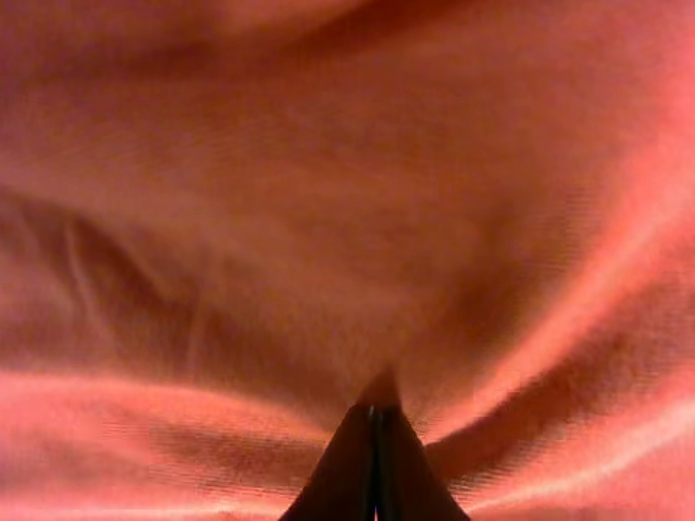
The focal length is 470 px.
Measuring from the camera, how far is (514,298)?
88 mm

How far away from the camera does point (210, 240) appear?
10.0cm

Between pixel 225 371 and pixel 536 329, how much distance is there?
0.215ft

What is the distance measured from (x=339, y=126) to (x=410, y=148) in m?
0.01

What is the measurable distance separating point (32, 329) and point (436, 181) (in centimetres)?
9.7

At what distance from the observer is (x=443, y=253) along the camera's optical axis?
0.09 metres

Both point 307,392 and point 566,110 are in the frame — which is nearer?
point 566,110

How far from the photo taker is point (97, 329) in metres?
0.11

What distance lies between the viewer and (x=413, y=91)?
0.08m

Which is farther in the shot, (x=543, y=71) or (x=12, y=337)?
(x=12, y=337)

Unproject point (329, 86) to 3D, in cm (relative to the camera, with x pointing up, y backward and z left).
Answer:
(3.1, -8.3, 0.3)

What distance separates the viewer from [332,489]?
6.1 centimetres

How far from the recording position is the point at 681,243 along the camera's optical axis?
0.267 ft

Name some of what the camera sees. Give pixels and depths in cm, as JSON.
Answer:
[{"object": "shirt", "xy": [396, 217], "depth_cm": 9.1}]

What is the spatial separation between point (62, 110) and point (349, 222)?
5.9cm

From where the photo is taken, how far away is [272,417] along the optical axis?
0.10m

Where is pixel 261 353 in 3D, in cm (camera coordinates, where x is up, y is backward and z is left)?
(-2.0, -10.1, 1.8)
